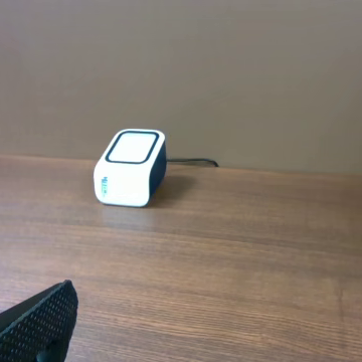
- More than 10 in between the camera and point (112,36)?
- yes
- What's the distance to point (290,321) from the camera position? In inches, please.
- 11.8 in
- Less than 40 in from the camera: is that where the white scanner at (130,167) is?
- yes
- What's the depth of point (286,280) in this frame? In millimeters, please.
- 349 mm
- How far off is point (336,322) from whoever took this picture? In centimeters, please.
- 29.1 cm
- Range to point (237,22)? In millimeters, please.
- 512 mm
